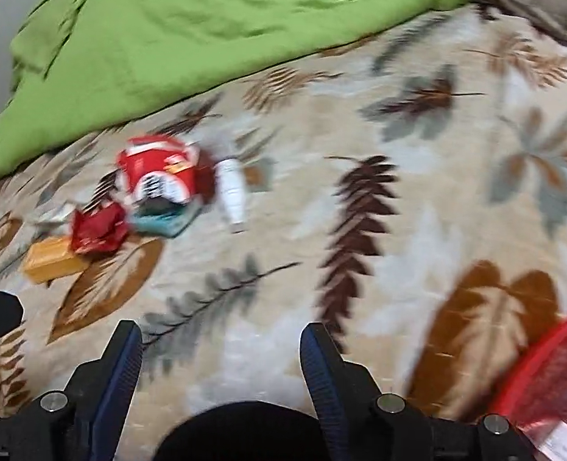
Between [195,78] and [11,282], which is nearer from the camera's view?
[11,282]

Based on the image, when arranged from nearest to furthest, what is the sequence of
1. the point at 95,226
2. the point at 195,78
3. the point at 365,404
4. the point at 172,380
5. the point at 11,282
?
the point at 365,404
the point at 172,380
the point at 95,226
the point at 11,282
the point at 195,78

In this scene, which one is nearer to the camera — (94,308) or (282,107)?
(94,308)

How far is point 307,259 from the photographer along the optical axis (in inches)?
11.77

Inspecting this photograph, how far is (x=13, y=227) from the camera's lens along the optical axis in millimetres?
548

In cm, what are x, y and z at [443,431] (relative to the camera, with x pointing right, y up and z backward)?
(3.9, -4.6, -7.3)

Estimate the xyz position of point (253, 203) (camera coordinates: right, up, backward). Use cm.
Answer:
(-3.0, 2.8, -37.9)

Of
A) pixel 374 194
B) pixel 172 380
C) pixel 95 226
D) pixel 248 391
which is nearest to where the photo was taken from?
pixel 248 391

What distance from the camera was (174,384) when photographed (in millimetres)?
266

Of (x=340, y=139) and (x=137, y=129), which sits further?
(x=137, y=129)

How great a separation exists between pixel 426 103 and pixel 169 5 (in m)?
0.552

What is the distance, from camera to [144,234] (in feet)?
1.328

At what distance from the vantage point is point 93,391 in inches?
2.94

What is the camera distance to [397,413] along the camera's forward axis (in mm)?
76

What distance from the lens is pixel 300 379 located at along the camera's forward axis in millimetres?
244

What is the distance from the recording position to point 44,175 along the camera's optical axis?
63.7 centimetres

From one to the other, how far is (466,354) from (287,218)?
7.67 inches

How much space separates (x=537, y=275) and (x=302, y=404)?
0.625ft

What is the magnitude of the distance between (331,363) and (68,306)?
0.361 metres

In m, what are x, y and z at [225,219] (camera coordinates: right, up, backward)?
(-0.058, 0.011, -0.375)

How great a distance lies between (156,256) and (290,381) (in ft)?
0.648

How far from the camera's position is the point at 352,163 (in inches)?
14.43

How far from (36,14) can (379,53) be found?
82.2cm
